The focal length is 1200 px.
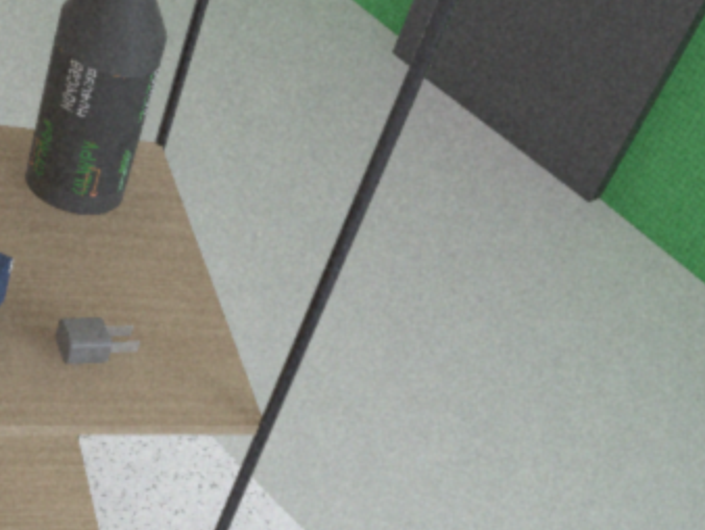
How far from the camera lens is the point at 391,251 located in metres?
2.945

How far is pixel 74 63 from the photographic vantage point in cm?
70.1

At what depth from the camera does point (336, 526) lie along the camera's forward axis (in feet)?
7.073

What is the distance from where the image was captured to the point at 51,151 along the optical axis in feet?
2.415

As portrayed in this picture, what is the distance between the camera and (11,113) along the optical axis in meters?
2.844

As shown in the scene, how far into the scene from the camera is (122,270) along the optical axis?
72.9 centimetres

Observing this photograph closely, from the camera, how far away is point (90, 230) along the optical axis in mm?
749

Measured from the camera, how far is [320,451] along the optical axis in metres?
2.297

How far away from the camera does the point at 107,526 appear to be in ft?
3.141
